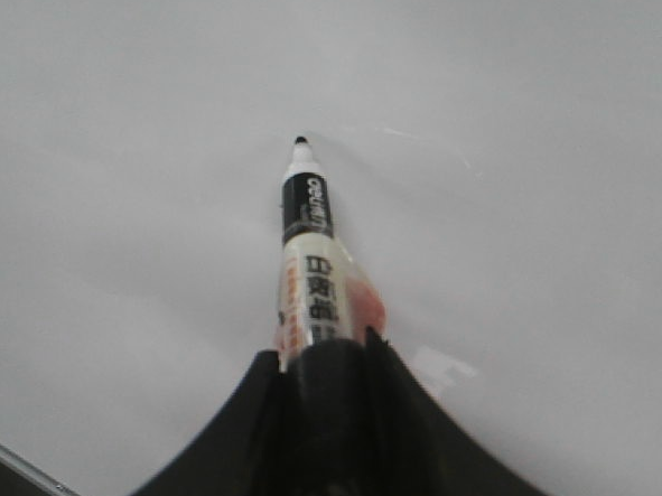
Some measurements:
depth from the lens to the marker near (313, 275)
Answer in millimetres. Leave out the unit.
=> 124
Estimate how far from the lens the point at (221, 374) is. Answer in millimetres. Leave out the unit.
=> 245
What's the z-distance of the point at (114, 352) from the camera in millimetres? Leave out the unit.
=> 262
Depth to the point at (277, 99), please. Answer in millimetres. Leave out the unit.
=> 251
